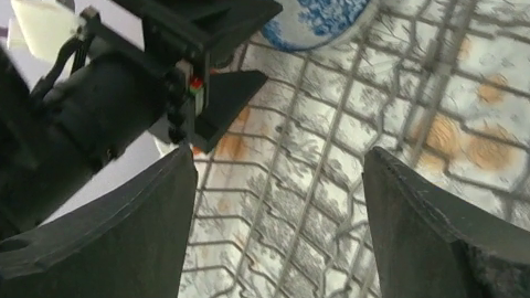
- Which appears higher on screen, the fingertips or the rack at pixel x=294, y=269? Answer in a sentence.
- In the shot, the fingertips appear higher than the rack at pixel x=294, y=269.
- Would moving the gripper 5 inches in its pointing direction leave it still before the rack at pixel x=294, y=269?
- no
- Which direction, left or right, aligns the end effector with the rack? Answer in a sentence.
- I'd say right.
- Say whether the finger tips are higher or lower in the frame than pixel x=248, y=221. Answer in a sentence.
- In the frame, the finger tips appear higher than pixel x=248, y=221.
